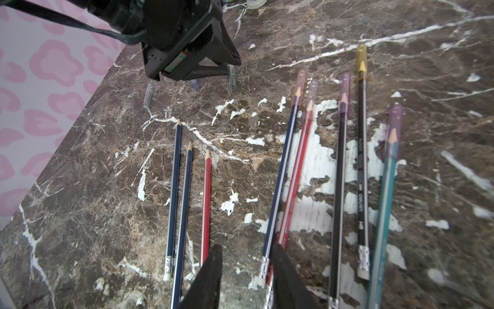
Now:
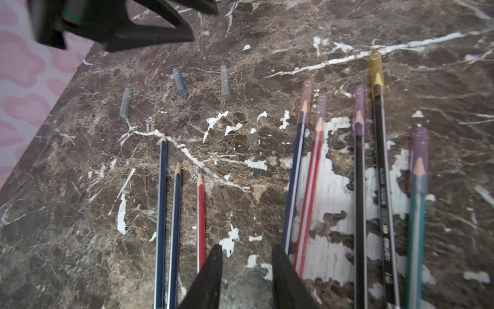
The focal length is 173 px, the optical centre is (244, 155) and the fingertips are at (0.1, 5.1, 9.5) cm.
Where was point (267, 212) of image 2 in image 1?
[263, 179]
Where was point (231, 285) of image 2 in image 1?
[230, 237]
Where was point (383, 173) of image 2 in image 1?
[361, 142]
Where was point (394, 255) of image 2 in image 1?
[366, 208]
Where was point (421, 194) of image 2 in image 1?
[392, 158]
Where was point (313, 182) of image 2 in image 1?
[302, 153]
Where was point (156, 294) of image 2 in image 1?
[167, 247]
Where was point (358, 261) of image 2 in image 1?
[336, 213]
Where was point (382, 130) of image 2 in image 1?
[363, 108]
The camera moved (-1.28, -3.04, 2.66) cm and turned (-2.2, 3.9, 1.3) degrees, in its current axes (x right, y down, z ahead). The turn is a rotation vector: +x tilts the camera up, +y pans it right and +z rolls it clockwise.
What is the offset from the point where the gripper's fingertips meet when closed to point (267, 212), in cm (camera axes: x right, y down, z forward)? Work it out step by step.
In image 1: (263, 179)
Lens distortion: small
With the camera's turn undone = (263, 179) rotated by (2.2, -3.9, -1.3) degrees = (252, 172)
Shift in y = 172 − 212 = -40 px
Pixels from centre = 172 − 155 = 17 px
Depth = (focal length × move down − pixels from centre × move ahead) ÷ shift = (173 × (-3.04) − 17 × 2.66) ÷ (-40) = (-525.92 − 45.22) ÷ (-40) = -571.14 ÷ (-40) = 14.3 cm
Right of the camera ≈ 1.9 cm
Down from the camera ≈ 4.4 cm
From the fingertips = (right, down, depth) − fingertips = (1.9, 4.4, 14.3) − (0.1, 5.1, 9.5) = (1.8, -0.7, 4.8) cm
Is that point where the fingertips would close? no
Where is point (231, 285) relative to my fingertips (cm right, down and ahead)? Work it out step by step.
In image 1: (230, 237)
Lens distortion: small
With the camera's turn undone = (230, 237) rotated by (2.2, -3.9, -1.3) degrees = (220, 230)
Shift in y = 230 − 285 = -55 px
Pixels from centre = 230 − 155 = 75 px
Depth = (focal length × move down − pixels from centre × move ahead) ÷ shift = (173 × (-3.04) − 75 × 2.66) ÷ (-55) = (-525.92 − 199.5) ÷ (-55) = -725.42 ÷ (-55) = 13.2 cm
Right of the camera ≈ -1.0 cm
Down from the camera ≈ 9.2 cm
From the fingertips = (right, down, depth) − fingertips = (-1.0, 9.2, 13.2) − (0.1, 5.1, 9.5) = (-1.1, 4.1, 3.7) cm
Is that point where the fingertips would close? no
